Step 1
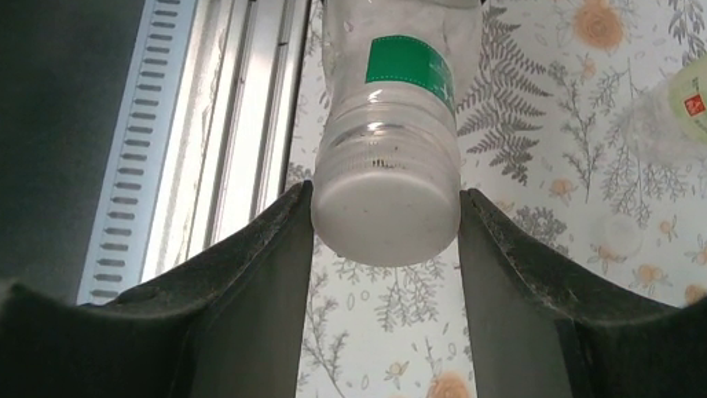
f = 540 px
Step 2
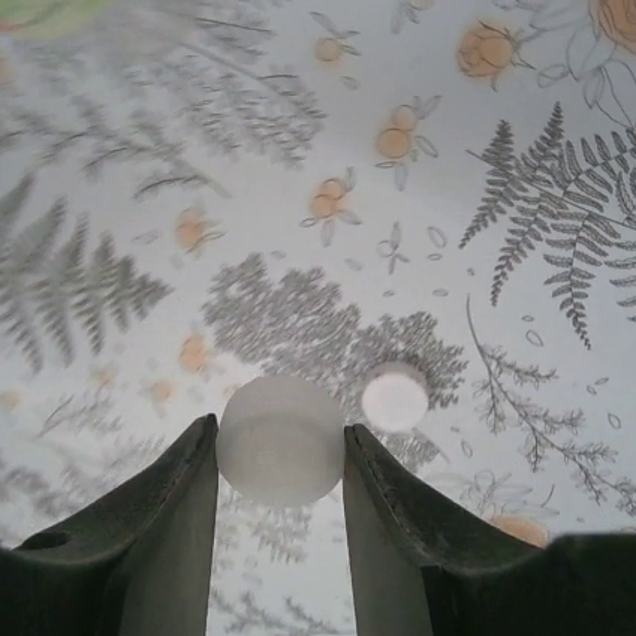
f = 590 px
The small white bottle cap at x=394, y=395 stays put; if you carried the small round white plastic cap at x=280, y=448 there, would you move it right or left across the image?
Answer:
right
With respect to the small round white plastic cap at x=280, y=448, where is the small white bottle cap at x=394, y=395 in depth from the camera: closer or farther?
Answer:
farther
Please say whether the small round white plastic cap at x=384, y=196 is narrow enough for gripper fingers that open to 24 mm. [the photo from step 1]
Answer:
nope
